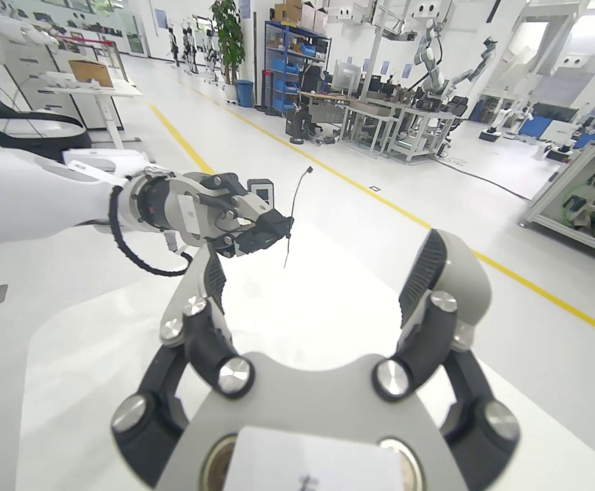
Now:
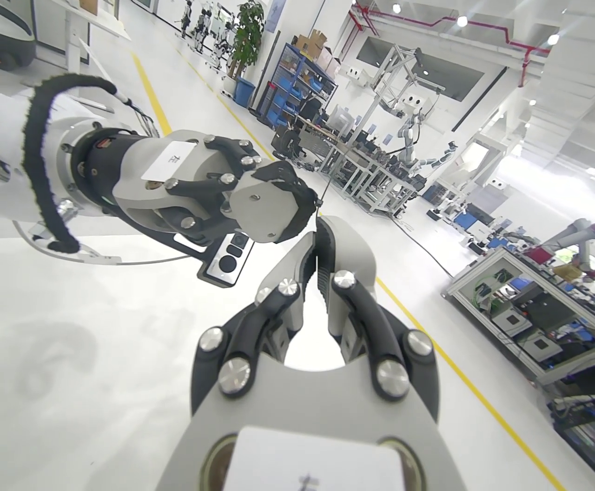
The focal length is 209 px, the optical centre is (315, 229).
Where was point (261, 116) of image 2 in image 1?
[267, 108]
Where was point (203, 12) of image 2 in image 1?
[185, 32]
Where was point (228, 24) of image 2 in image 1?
[208, 32]
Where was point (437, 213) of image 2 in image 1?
[492, 132]
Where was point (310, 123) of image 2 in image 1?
[315, 94]
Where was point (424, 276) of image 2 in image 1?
[492, 210]
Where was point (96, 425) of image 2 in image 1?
hidden
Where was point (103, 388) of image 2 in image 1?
hidden
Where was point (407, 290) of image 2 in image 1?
[473, 231]
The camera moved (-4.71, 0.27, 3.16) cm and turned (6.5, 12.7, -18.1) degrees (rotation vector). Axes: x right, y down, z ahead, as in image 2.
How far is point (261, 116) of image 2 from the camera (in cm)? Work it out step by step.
Same point in image 1: (267, 108)
Lens distortion: small
With the camera's turn undone = (267, 108) rotated by (-6.5, -12.7, 18.1) degrees = (258, 116)
Disparity in x = 258 - 261 = -3 px, too small to triangulate
Depth by eye: about 496.8 cm
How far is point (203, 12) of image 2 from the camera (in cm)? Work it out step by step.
Same point in image 1: (185, 32)
Lens distortion: small
With the camera's turn undone = (185, 32) rotated by (-6.5, -12.7, 18.1) degrees = (202, 14)
Disparity in y = 14 - 12 = 2 px, too small to triangulate
Depth by eye: about 521.7 cm
